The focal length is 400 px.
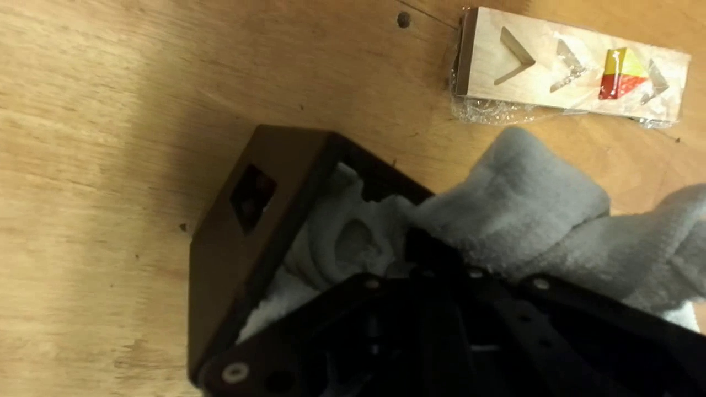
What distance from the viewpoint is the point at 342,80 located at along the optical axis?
9.51 inches

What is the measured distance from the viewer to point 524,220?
0.433ft

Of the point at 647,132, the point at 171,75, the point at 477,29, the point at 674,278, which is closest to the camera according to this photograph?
the point at 674,278

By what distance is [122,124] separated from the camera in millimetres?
205

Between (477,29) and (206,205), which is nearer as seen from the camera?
(206,205)

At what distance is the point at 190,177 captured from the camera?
0.22m

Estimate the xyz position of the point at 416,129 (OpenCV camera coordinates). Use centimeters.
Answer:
(4.1, -4.7, 26.6)

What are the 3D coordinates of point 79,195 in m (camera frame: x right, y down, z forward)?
(-0.139, -0.003, 0.204)

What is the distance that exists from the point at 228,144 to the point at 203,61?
45 millimetres

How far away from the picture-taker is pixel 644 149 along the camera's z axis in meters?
0.35

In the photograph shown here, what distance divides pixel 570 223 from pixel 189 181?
0.607 ft

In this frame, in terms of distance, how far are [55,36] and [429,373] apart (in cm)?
21.9

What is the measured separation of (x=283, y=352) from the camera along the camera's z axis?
0.300ft

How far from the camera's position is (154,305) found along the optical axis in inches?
8.97

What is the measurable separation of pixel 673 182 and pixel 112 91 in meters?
0.45

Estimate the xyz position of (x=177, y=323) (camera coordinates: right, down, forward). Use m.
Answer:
(-0.103, 0.072, 0.235)

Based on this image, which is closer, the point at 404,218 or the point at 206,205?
the point at 404,218

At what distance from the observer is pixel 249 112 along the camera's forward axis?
0.741ft

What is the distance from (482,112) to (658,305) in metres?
0.19

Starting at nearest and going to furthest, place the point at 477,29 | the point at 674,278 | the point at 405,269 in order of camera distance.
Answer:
1. the point at 674,278
2. the point at 405,269
3. the point at 477,29

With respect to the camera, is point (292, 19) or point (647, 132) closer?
point (292, 19)

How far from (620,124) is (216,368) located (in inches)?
14.32

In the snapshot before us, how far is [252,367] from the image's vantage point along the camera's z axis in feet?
0.28
